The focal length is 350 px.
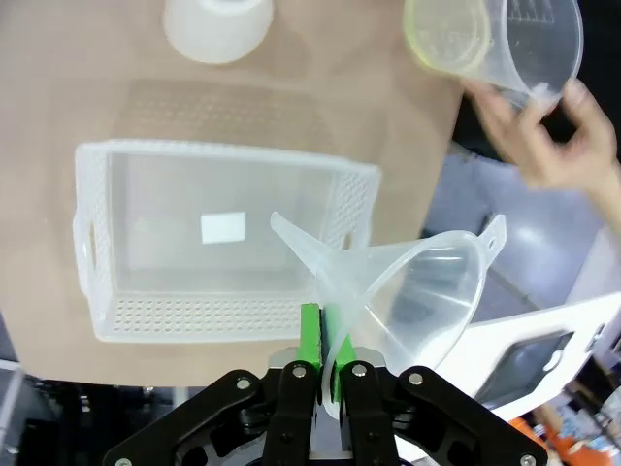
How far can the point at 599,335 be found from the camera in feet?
3.505

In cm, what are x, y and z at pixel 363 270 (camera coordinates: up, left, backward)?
(-1.2, -1.9, -13.0)

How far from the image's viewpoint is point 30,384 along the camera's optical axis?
126.0 cm

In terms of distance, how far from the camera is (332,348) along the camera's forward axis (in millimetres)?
118

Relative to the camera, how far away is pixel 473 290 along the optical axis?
155 millimetres

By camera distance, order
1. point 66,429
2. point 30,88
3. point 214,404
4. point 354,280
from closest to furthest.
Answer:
point 214,404
point 354,280
point 30,88
point 66,429

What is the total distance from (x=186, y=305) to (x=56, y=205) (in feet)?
0.651

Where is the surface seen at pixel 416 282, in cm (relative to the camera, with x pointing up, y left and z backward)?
(-2.2, -5.1, -16.6)

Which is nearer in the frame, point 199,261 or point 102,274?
point 102,274

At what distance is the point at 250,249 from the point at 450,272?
298 mm

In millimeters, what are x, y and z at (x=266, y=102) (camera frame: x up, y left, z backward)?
(142, 48, -347)

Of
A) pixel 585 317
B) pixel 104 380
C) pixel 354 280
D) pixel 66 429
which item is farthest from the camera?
pixel 66 429

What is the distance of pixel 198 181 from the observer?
0.364 meters

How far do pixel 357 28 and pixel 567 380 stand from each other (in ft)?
5.153

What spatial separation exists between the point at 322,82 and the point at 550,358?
1089mm

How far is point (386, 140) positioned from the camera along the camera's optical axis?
1.338 feet

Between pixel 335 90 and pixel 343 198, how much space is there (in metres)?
0.125

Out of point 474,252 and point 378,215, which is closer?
point 474,252

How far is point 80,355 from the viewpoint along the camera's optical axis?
0.409 meters

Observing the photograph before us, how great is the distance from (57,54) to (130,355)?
399 millimetres

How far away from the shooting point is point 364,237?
373 millimetres

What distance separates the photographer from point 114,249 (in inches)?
14.39
